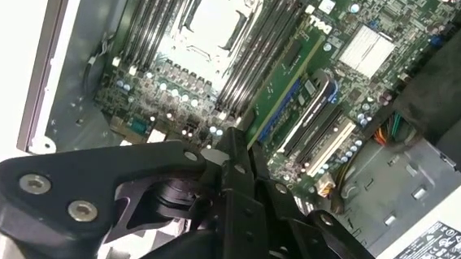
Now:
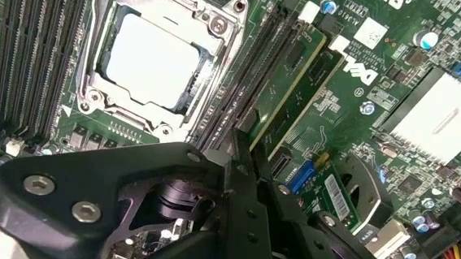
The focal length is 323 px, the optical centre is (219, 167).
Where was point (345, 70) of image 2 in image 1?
[314, 25]
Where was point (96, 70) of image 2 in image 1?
[184, 25]
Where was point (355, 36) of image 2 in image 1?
[319, 7]
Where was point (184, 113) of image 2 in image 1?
[229, 50]
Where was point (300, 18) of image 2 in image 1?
out of view
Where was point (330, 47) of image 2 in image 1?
[305, 11]
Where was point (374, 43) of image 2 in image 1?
[329, 10]
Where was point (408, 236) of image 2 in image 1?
[355, 125]
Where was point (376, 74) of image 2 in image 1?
[331, 27]
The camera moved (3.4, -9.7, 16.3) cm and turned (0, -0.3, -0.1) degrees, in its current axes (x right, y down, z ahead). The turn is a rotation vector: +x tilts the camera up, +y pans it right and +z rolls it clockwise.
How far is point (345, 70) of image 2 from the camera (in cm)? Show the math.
Match in image 1: (314, 25)
Lens distortion: small
Corrected for the turn = (314, 25) rotated by (0, 0.3, 0.1) degrees = (316, 25)
Shift in y = 25 - 70 = -45 px
Pixels from centre = 25 - 167 = -142 px
Depth = (focal length * move down - pixels from centre * move ahead) / shift = (323 * (-9.7) - (-142) * 16.3) / (-45) = (-3133.1 - (-2314.6)) / (-45) = -818.5 / (-45) = 18.2 cm
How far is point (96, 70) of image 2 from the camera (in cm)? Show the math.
Match in image 1: (184, 25)
Lens distortion: small
Corrected for the turn = (184, 25) rotated by (0, 0.3, 0.1) degrees = (186, 25)
Shift in x = 186 - 96 = 90 px
Pixels from centre = 186 - 219 = -33 px
Depth = (focal length * move right - pixels from centre * move ahead) / shift = (323 * 3.4 - (-33) * 16.3) / 90 = (1098.2 - (-537.9)) / 90 = 1636.1 / 90 = 18.2 cm
